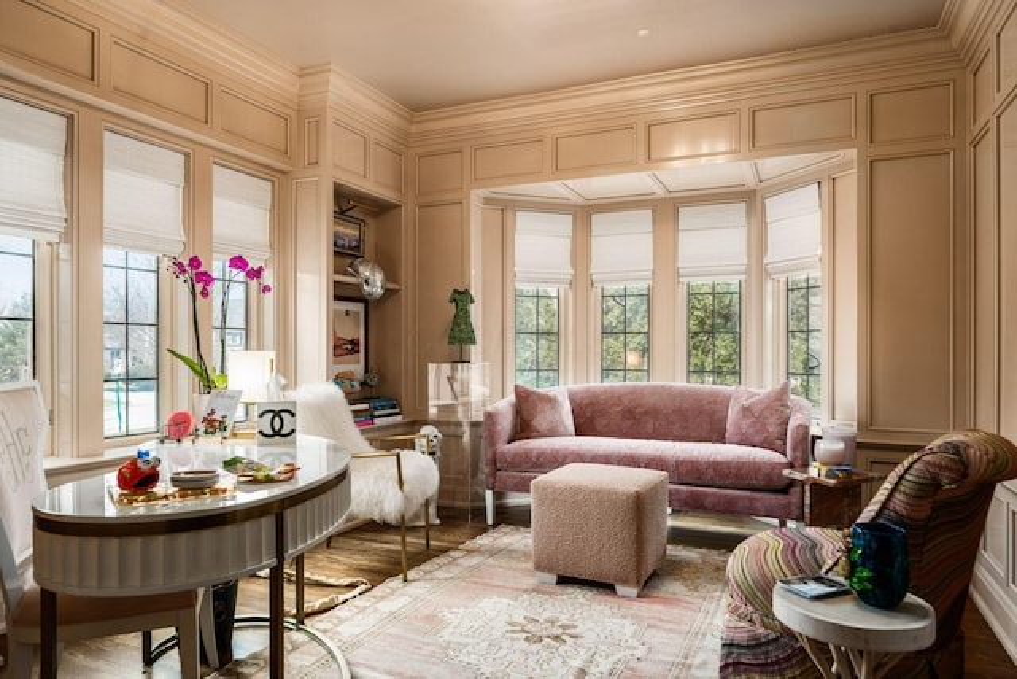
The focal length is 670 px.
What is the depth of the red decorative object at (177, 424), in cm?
243.9
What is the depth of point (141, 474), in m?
1.80
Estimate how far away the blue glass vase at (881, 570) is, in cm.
168.5
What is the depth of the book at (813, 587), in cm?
182.1
